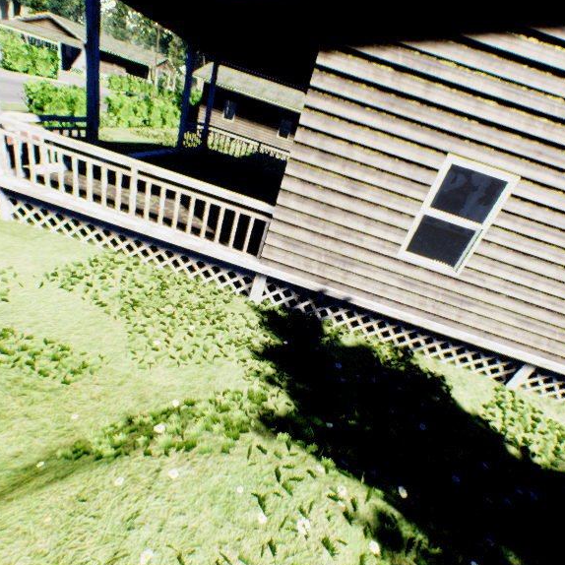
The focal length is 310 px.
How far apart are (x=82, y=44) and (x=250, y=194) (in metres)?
57.2

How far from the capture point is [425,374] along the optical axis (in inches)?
213

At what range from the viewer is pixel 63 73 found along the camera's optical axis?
149ft

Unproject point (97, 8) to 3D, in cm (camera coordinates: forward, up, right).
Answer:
(644, 555, -375)

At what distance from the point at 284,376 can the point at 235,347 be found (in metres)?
0.84

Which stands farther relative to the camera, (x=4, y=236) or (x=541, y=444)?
(x=4, y=236)

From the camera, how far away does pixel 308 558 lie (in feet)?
6.84

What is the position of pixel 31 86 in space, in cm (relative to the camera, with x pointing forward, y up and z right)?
(1464, 910, -1169)

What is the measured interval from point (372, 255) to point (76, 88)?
20946 millimetres

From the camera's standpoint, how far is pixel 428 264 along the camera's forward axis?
507 cm

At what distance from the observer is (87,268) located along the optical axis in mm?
5243

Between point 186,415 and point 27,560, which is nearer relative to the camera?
point 27,560

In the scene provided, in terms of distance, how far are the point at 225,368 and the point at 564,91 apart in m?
5.48

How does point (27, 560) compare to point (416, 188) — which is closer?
point (27, 560)

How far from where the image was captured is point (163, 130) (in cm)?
2598

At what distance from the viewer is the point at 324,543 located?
217 centimetres

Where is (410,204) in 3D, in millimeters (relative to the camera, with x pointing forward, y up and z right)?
(4733, 1161, 1905)

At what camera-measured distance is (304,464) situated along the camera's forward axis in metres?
2.86

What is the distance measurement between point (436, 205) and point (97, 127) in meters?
13.0

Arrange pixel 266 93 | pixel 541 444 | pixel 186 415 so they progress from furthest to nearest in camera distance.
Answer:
pixel 266 93, pixel 541 444, pixel 186 415

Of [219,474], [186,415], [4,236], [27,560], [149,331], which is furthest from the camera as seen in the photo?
[4,236]

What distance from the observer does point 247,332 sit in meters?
5.04

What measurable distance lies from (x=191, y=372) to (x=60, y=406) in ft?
4.58
